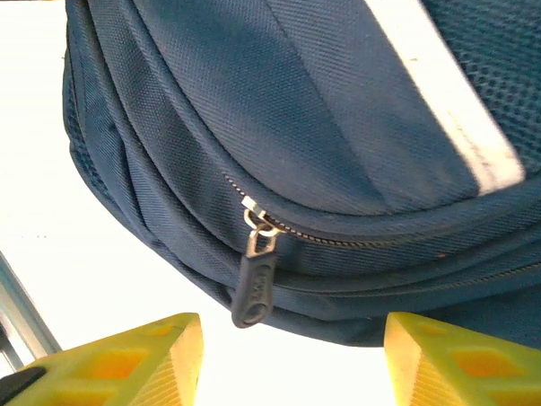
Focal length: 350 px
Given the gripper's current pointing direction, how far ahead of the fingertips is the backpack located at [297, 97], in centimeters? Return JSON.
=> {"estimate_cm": 2.2}
